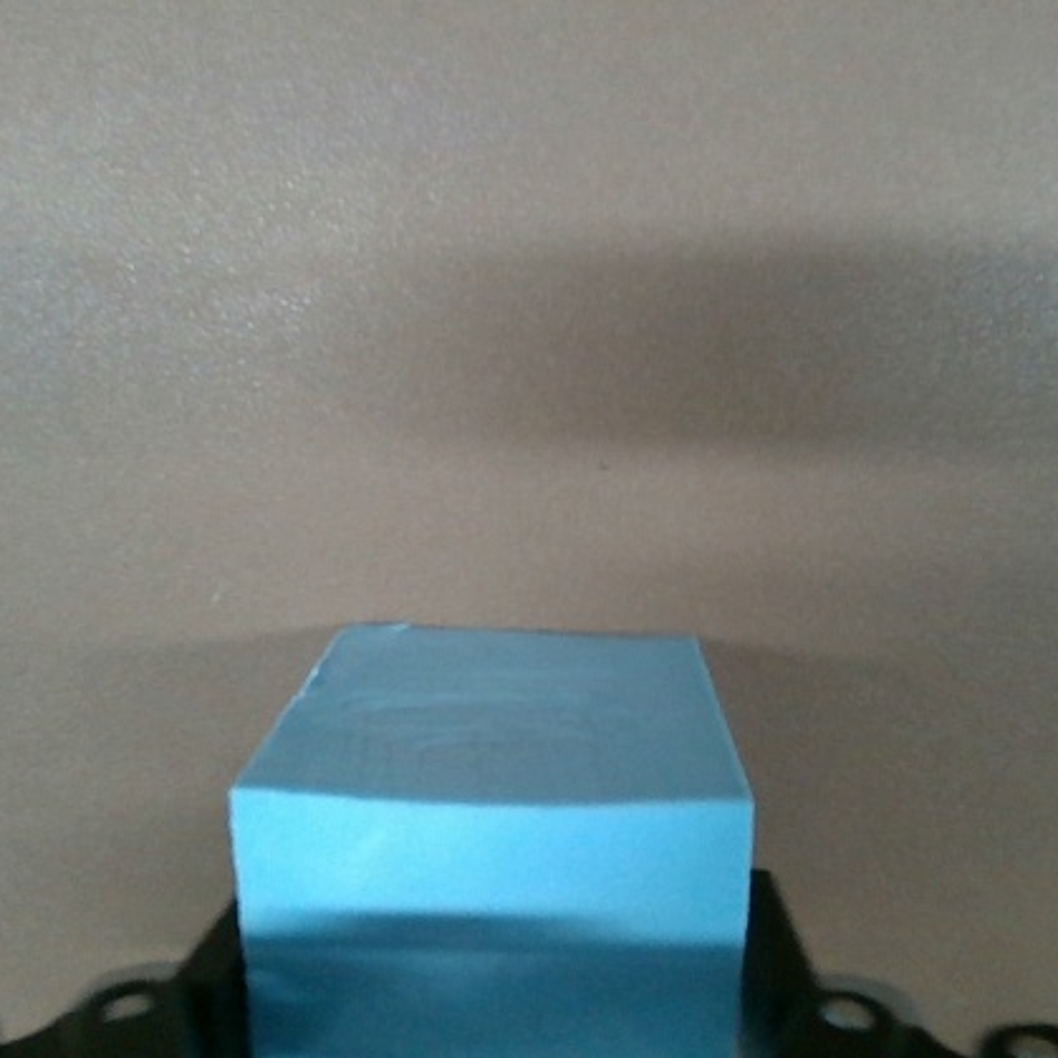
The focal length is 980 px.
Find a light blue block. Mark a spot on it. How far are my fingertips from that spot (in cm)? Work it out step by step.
Where the fingertips would meet: pixel (514, 946), depth: about 16.4 cm
Light blue block: pixel (493, 829), depth: about 11.6 cm
Forward = object depth - fingertip depth = 11.6 - 16.4 = -4.8 cm
Right of the fingertips: about 0.1 cm
Down from the fingertips: about -3.2 cm
Total distance = sqrt(forward^2 + right^2 + down^2) = sqrt((-4.8)^2 + 0.1^2 + (-3.2)^2) = 5.8 cm
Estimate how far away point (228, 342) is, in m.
0.152
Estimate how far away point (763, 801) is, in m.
0.173
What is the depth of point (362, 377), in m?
0.154
